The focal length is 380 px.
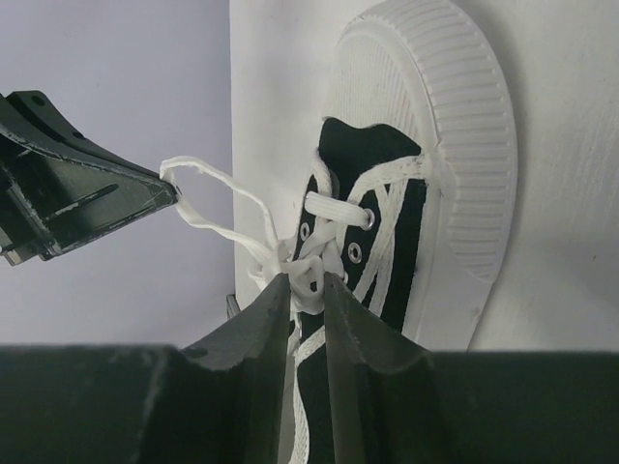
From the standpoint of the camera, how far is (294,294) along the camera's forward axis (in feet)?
0.50

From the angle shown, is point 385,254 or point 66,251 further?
point 66,251

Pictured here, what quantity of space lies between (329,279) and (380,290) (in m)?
0.02

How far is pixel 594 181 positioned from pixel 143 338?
2.663 feet

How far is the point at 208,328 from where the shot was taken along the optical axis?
2.681 feet

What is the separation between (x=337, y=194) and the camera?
0.545ft

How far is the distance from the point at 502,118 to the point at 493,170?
1.7 centimetres

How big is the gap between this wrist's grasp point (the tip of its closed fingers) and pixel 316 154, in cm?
6.7

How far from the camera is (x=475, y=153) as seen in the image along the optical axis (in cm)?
12.0

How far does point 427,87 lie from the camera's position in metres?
0.12

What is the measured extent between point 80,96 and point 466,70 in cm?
61.5

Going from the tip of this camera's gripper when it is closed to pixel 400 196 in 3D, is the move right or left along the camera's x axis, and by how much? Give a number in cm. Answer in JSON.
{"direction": "right", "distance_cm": 3.2}

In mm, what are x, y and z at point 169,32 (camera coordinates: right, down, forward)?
(-216, -314, 574)

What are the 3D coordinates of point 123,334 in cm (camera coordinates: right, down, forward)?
(-37.1, 19.4, 74.3)

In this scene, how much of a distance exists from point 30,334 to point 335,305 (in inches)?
30.44

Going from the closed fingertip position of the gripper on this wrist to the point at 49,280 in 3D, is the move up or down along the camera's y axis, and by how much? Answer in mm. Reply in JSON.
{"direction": "down", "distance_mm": 58}

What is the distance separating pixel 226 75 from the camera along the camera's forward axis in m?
0.63

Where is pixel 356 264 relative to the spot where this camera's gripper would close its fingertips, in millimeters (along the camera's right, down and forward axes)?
(20, -7, 1)

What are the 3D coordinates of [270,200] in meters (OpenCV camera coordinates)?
(-0.045, -0.040, 0.419)

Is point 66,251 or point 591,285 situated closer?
point 591,285

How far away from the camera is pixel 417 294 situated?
0.432 feet

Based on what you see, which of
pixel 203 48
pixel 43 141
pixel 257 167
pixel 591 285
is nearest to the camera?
pixel 591 285

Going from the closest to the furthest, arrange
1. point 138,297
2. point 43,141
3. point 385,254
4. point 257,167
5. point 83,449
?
point 83,449
point 385,254
point 43,141
point 257,167
point 138,297

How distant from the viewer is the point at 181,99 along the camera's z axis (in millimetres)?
616

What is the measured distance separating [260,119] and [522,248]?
355mm

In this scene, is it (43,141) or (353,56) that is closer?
(353,56)

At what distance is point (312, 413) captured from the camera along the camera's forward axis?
15.4cm
